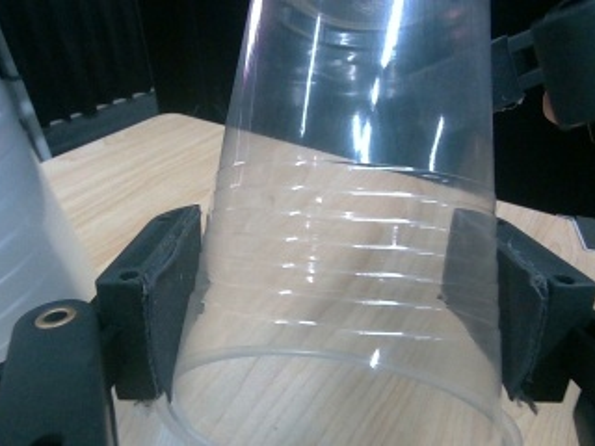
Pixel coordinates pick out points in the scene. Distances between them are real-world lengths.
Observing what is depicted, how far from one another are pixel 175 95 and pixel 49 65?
947 mm

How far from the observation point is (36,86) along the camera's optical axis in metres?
1.88

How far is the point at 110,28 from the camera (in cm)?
206.5

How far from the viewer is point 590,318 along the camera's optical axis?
69 mm

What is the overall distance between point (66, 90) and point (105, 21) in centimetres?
40.6

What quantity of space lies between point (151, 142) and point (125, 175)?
8.1 cm

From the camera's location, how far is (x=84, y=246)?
0.31m

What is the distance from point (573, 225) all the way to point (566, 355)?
32.3 centimetres

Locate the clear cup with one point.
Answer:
[359, 214]

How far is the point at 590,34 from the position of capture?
82 millimetres

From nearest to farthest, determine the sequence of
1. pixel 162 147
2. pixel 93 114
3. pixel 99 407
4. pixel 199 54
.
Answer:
pixel 99 407
pixel 162 147
pixel 199 54
pixel 93 114

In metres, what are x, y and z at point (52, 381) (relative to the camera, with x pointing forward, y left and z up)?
(0.054, 0.033, -0.022)

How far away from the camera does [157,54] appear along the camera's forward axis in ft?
4.36

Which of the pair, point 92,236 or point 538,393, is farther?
point 92,236

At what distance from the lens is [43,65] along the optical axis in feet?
6.13

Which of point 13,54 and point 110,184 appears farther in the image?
point 13,54

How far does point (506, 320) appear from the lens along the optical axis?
0.08m

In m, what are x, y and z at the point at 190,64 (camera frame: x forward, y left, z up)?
(1.344, 0.359, 0.534)
